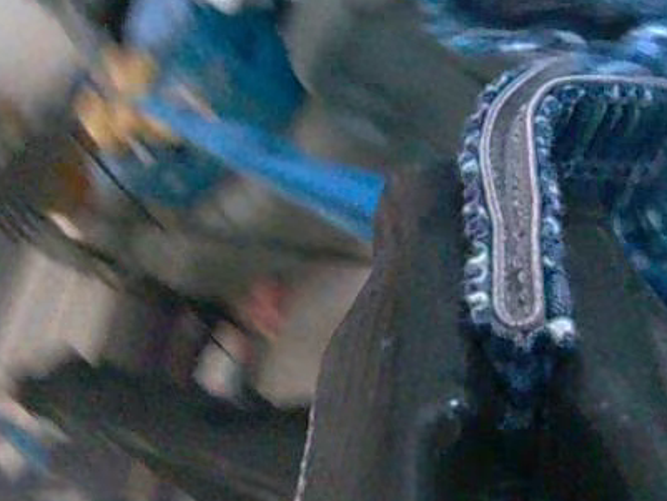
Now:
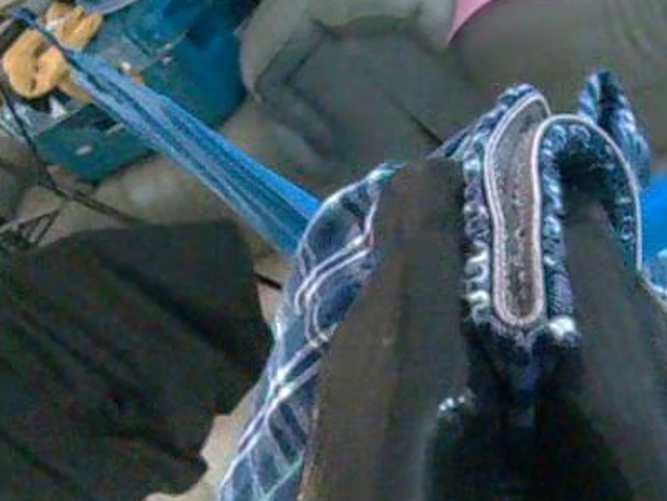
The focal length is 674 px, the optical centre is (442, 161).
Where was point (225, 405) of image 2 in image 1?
hidden
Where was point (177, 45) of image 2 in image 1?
[231, 66]
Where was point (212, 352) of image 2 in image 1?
hidden
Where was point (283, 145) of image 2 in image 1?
[355, 133]
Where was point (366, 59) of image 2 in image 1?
[411, 29]
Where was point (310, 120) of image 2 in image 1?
[373, 103]
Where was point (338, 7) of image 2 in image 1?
out of view
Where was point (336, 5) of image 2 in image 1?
out of view
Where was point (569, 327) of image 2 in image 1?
on the gripper
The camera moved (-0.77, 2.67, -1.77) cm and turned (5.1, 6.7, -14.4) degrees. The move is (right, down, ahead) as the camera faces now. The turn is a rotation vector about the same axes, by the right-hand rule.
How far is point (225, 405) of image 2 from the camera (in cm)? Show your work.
In image 1: hidden, so can't triangulate
Estimated depth ~ 76.6 cm
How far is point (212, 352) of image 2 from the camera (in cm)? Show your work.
In image 1: hidden, so can't triangulate
Estimated depth ~ 74.2 cm
